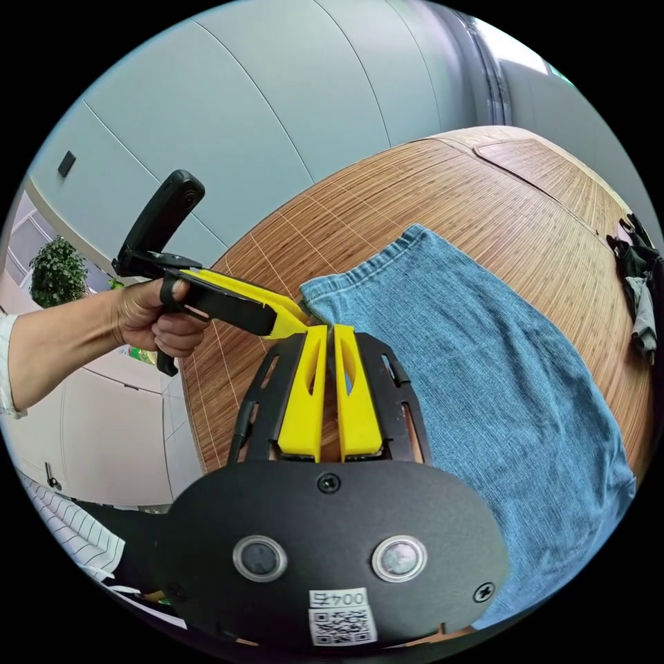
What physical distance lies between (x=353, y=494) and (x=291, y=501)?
1.7cm

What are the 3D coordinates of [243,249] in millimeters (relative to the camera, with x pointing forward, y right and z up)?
(360, -192, 185)

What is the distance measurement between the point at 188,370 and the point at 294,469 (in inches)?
14.81

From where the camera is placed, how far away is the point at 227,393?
0.860ft

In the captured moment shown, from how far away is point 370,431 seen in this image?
0.209ft

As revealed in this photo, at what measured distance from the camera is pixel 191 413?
273 millimetres

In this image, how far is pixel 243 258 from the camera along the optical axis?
34.7 centimetres

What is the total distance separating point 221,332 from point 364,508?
33.9 cm

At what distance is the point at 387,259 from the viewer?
9.56 inches

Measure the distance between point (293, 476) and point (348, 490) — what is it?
16mm

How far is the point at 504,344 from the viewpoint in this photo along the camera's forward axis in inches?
6.65

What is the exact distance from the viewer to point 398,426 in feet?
0.21

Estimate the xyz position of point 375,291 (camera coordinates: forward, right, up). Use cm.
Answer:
(23.3, 5.2, 5.6)

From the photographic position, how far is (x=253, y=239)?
0.36 meters

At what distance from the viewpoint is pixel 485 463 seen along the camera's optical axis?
0.13 metres

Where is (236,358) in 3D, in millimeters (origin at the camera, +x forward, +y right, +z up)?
(277, -150, -34)

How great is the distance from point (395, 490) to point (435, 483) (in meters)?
0.01
